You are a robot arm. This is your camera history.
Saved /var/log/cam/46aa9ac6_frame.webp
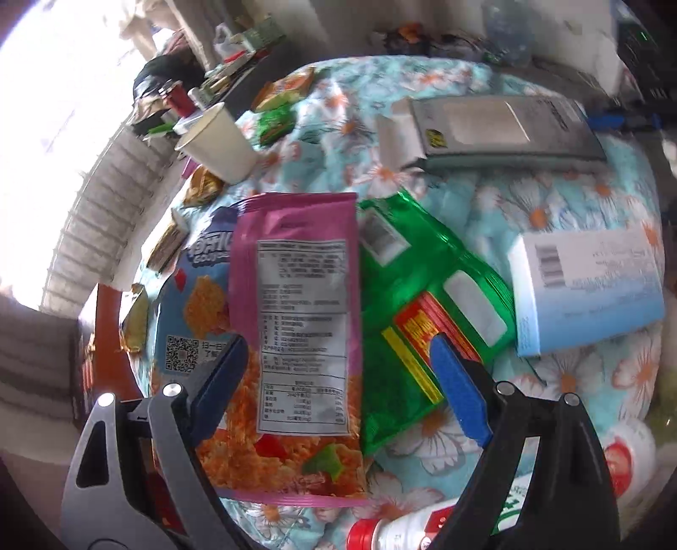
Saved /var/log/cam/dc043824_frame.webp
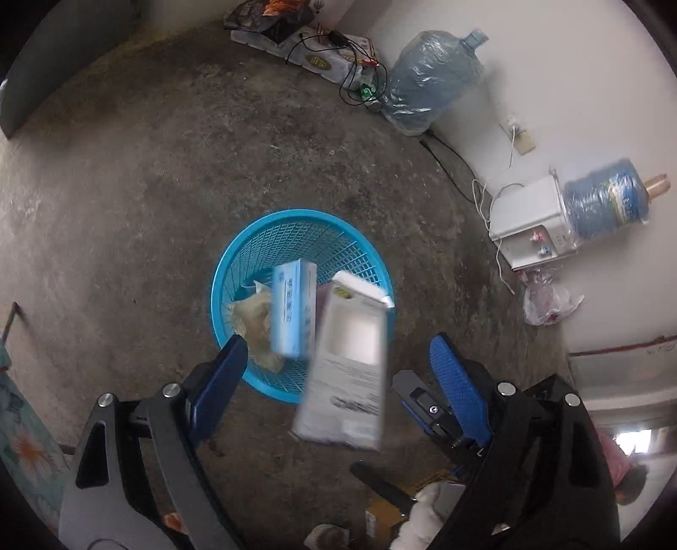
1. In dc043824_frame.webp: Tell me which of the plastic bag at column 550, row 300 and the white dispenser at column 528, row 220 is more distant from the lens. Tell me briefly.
the plastic bag
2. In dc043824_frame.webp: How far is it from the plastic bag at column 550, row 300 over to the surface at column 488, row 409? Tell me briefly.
About 147.7 centimeters, straight-line.
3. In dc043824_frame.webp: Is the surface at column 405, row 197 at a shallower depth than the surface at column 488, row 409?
Nope.
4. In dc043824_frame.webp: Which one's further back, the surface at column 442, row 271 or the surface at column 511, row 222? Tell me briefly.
I think the surface at column 511, row 222.
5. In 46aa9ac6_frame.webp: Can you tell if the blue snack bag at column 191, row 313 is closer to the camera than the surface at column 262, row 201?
Yep.
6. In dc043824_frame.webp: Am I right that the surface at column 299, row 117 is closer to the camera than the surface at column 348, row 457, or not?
Nope.
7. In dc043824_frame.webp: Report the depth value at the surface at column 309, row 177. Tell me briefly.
Close to 61.8 centimeters.
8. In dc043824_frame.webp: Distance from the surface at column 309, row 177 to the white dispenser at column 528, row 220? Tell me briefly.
My estimate is 85.2 centimeters.
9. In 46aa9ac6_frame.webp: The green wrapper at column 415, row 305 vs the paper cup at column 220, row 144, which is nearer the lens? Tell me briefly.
It looks like the green wrapper is nearer.
